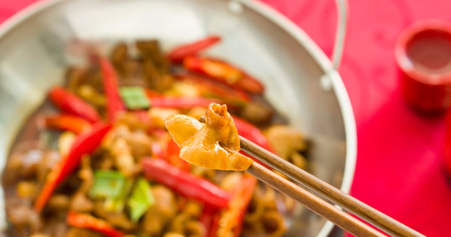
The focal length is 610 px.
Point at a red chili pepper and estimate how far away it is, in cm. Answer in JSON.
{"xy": [185, 183], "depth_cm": 41.7}
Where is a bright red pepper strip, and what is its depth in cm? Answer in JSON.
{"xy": [71, 161], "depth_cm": 42.0}
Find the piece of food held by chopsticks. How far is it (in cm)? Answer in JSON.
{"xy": [209, 140], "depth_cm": 28.4}
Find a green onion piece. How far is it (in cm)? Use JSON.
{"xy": [140, 199], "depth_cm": 41.3}
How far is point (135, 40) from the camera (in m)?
0.49
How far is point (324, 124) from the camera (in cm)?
43.9
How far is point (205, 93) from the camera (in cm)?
47.4
